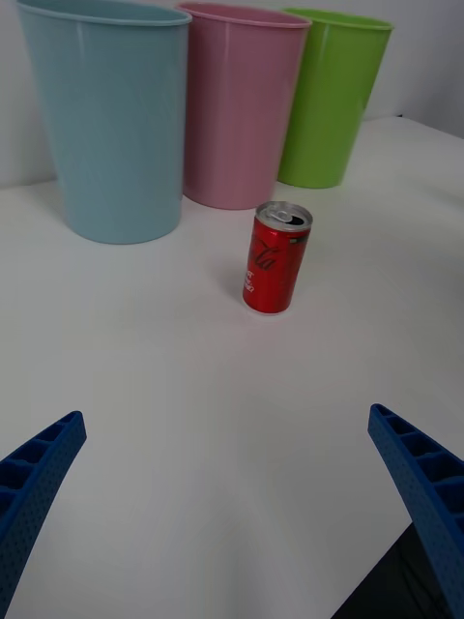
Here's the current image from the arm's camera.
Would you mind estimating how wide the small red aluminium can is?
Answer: 5.0 cm
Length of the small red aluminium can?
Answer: 11.1 cm
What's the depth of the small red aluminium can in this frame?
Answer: 34.4 cm
